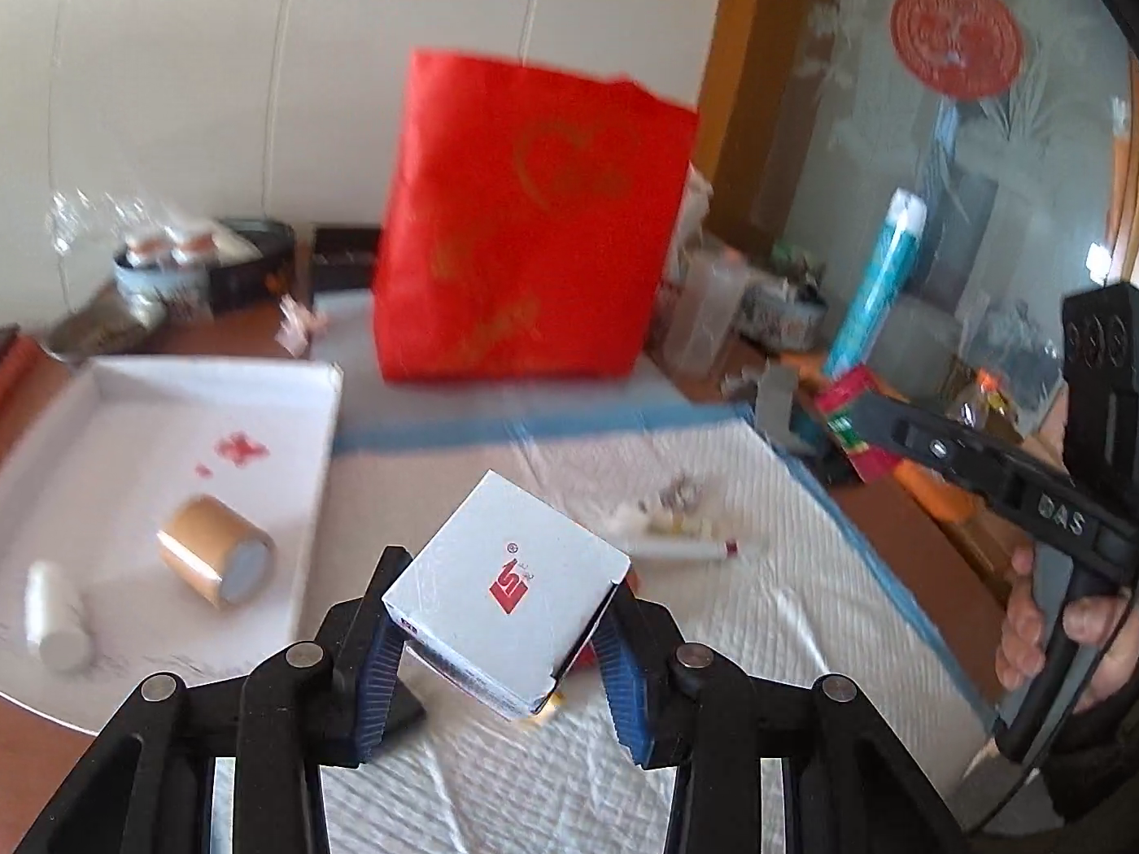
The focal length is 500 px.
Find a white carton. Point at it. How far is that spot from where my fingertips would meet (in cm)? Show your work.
Where the fingertips would meet: at (494, 574), depth ≈ 13.1 cm
White carton: at (499, 599), depth ≈ 8.3 cm
Ahead = object depth - fingertip depth = 8.3 - 13.1 = -4.8 cm
Right of the fingertips ≈ 0.1 cm
Down from the fingertips ≈ -0.8 cm
Total distance = sqrt(ahead^2 + right^2 + down^2) = sqrt((-4.8)^2 + 0.1^2 + (-0.8)^2) = 4.9 cm
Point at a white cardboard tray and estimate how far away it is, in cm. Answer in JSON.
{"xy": [97, 474], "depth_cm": 29.8}
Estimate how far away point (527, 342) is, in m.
0.45
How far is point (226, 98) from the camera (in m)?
0.54
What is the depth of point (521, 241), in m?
0.39
